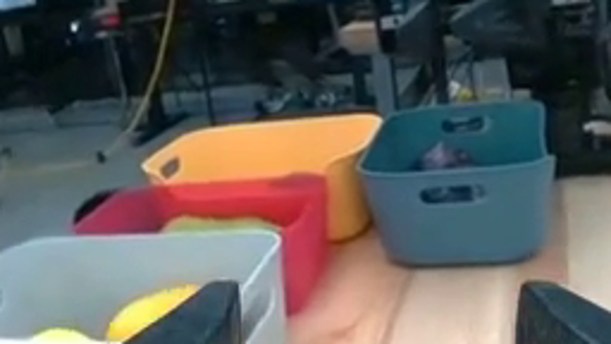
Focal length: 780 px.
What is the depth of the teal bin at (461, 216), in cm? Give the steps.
True size ≈ 13.2 cm
Edge pixels: (367, 191), (553, 179)
Size in pixels = √((553 - 367)² + (191 - 179)²) = 186 px
Distance = focal length · true size / size in pixels = 780 · 13.2 / 186 = 55.4 cm
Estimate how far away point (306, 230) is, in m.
0.56
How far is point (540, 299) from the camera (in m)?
0.10
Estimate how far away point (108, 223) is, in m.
0.63
